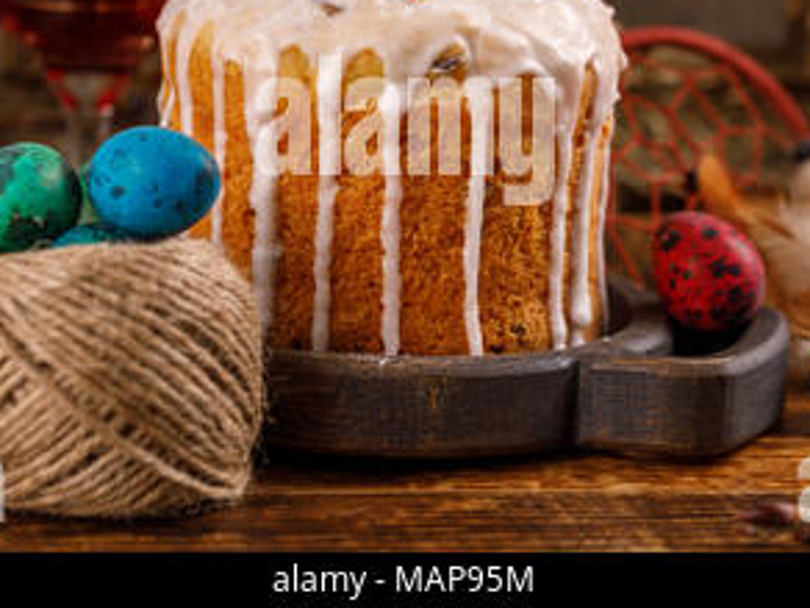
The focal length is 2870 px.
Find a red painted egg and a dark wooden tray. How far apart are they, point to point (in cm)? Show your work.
Red painted egg: at (705, 273), depth ≈ 72.8 cm
Dark wooden tray: at (539, 392), depth ≈ 69.4 cm
Difference in the image plane ≈ 5.2 cm
Depth difference = 72.8 - 69.4 = 3.4 cm
Straight-line distance = √(difference in the image plane² + depth difference²) = √(5.2² + 3.4²) = 6.2 cm
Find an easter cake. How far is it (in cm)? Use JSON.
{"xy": [414, 126], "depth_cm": 69.2}
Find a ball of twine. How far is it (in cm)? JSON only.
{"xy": [101, 376], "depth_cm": 64.0}
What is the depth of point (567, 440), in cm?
70.3
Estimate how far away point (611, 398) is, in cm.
69.9
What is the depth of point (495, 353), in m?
0.710
